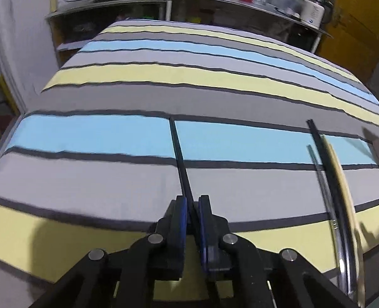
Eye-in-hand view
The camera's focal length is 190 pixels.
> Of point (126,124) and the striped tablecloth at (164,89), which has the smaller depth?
point (126,124)
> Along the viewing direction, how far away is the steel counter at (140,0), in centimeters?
73.3
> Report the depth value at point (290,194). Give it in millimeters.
140
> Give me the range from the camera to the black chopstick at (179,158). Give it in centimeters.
14.9
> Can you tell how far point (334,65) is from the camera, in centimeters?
42.5
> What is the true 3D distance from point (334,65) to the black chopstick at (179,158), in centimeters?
61.0
